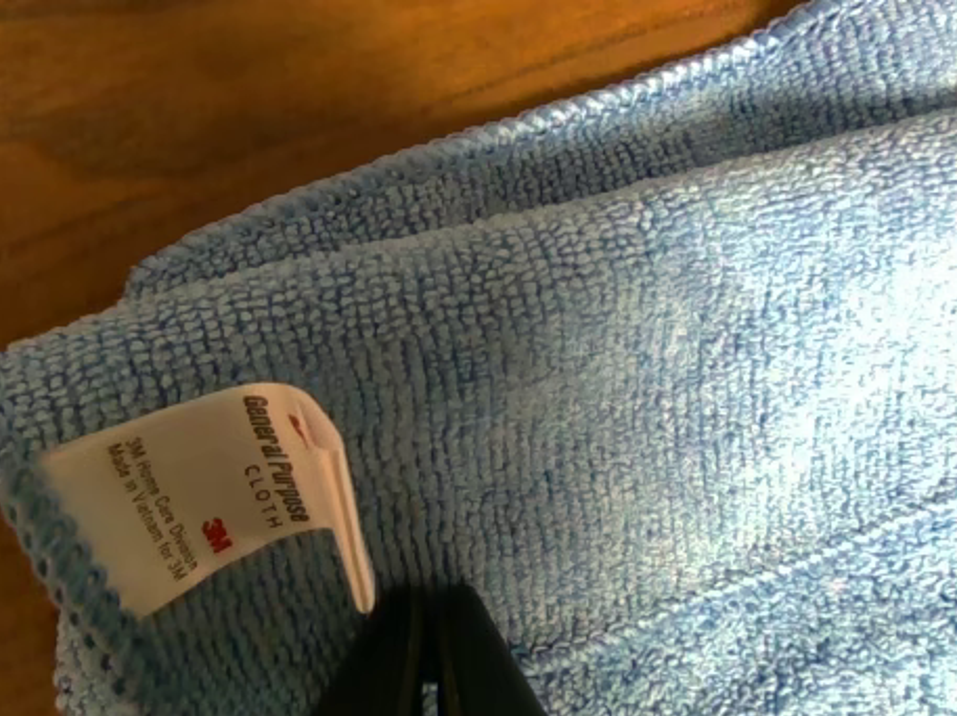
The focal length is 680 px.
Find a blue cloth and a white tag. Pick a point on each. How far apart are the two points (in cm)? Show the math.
Blue cloth: pixel (677, 321), depth ≈ 9.0 cm
White tag: pixel (206, 480), depth ≈ 7.9 cm
Gap in the image plane ≈ 6.2 cm
Depth gap = 9.0 - 7.9 = 1.1 cm
Straight-line distance = √(gap in the image plane² + depth gap²) = √(6.2² + 1.1²) = 6.3 cm
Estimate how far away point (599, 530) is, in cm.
9.2
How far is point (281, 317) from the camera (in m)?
0.080
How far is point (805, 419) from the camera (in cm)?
9.6
